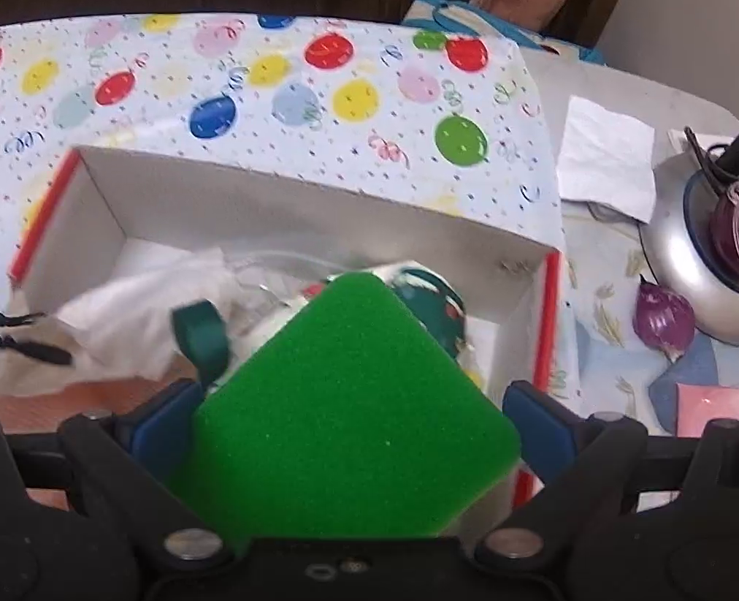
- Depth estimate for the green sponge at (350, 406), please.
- approximately 0.124 m
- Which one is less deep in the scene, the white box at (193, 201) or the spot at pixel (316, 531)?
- the spot at pixel (316, 531)
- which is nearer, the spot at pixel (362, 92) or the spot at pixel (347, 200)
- the spot at pixel (347, 200)
